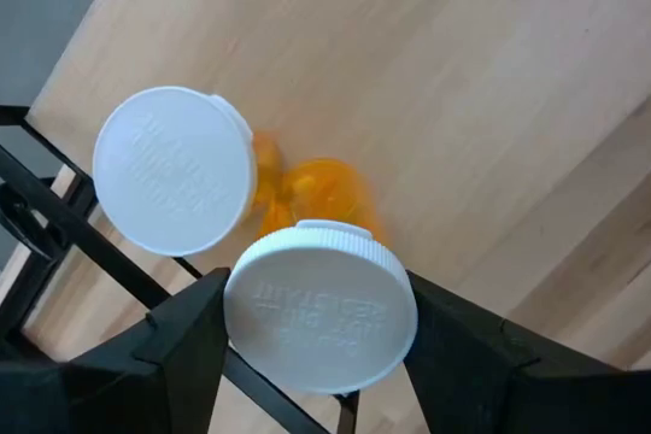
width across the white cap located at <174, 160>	4.3 centimeters
